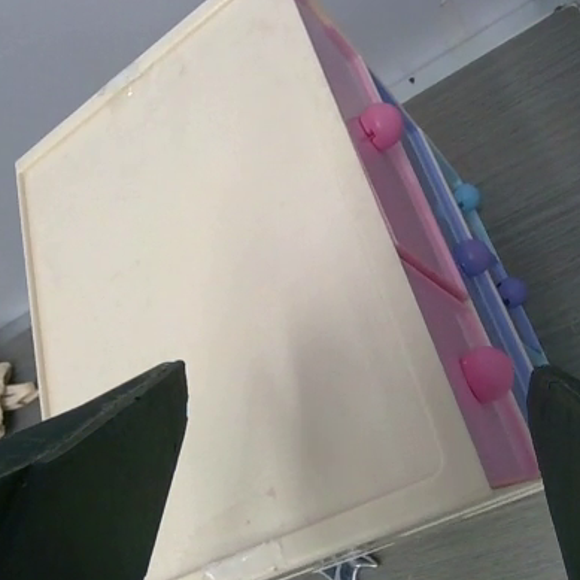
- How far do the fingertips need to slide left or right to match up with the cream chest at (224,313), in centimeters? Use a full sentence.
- Relative to the jaws, the side-to-side position of the cream chest is 4.7 cm to the left.
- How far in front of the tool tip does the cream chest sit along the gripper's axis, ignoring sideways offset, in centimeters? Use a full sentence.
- Depth-wise, along the approach, the cream chest lies in front of the fingers by 4.9 cm.
